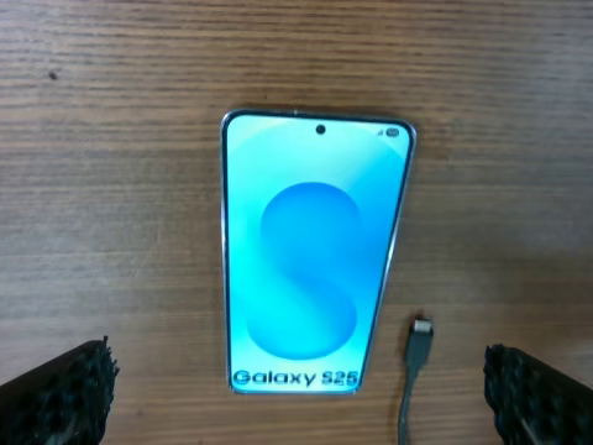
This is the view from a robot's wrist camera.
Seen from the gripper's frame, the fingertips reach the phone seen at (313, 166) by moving 3 mm right, 26 mm up and 72 mm forward.
